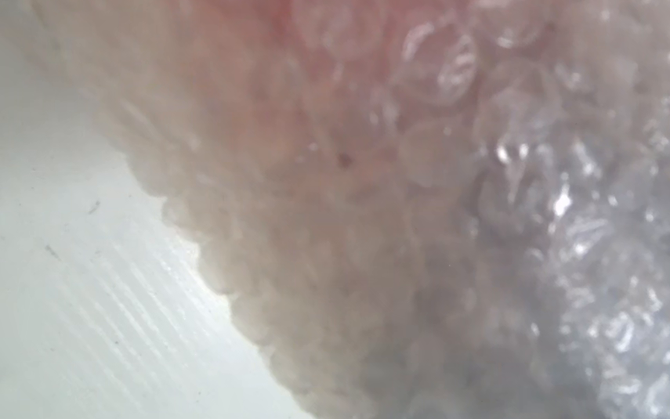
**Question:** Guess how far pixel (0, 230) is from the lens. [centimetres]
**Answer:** Close to 16.9 cm.

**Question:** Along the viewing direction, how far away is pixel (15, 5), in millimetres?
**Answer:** I'd say 144 mm.

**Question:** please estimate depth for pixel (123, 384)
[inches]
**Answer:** Estimated at 7.8 in.

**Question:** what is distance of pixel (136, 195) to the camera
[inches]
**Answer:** Roughly 6.6 in from the viewpoint.

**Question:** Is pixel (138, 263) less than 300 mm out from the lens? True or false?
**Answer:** True.

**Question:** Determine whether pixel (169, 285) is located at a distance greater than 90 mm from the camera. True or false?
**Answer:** True.

